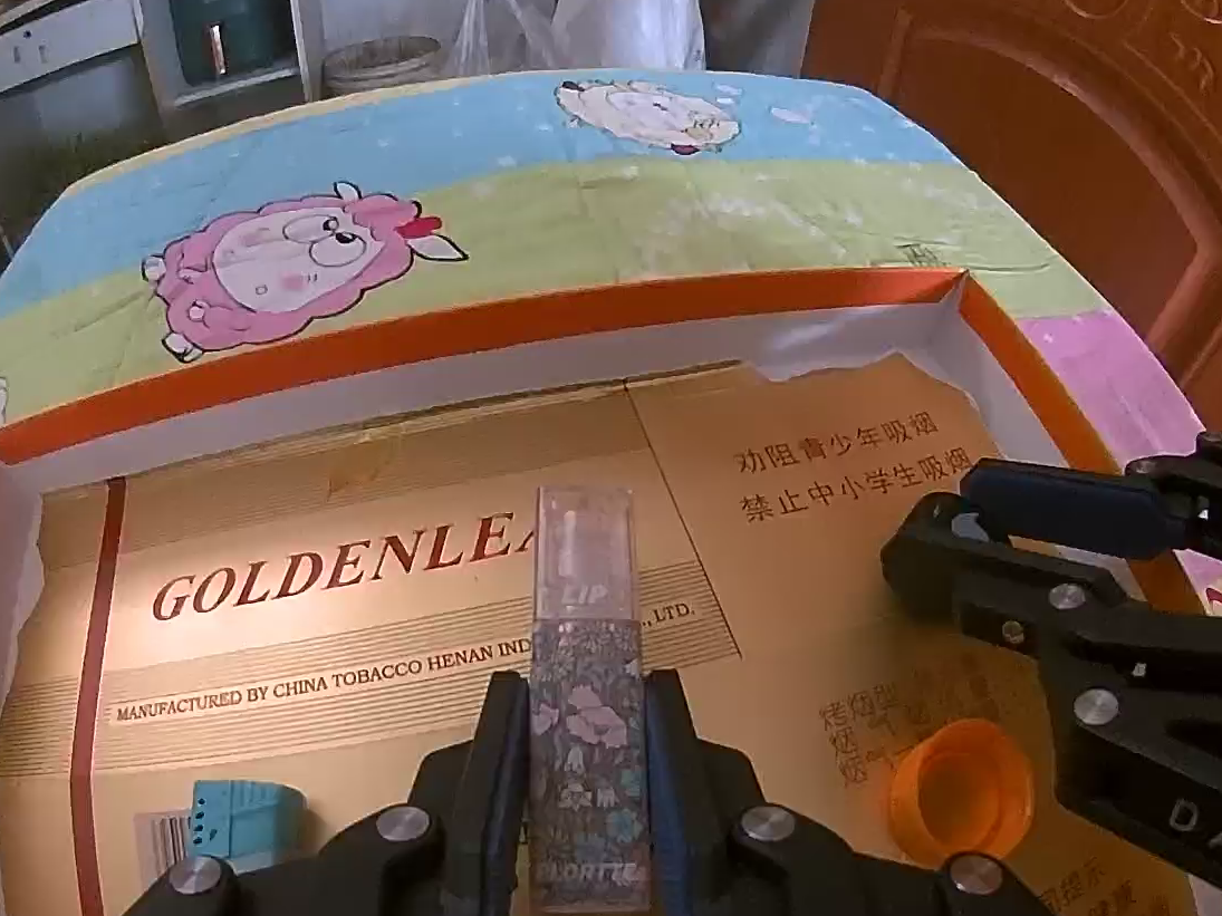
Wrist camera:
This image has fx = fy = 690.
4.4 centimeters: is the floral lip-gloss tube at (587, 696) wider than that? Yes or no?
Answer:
No.
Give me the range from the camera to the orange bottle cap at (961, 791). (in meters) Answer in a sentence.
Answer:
Measured from the camera, the orange bottle cap at (961, 791) is 0.115 meters away.
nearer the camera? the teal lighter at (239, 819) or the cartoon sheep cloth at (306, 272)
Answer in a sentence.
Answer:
Of the teal lighter at (239, 819) and the cartoon sheep cloth at (306, 272), the one in front from the camera's view is the teal lighter.
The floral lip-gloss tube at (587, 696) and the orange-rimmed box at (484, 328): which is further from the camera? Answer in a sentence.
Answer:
As for the floral lip-gloss tube at (587, 696) and the orange-rimmed box at (484, 328), the farther away is the orange-rimmed box.
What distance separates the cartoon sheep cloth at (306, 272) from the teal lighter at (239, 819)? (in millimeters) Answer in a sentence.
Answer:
Taking depth into account, the cartoon sheep cloth at (306, 272) and the teal lighter at (239, 819) are 190 millimeters apart.
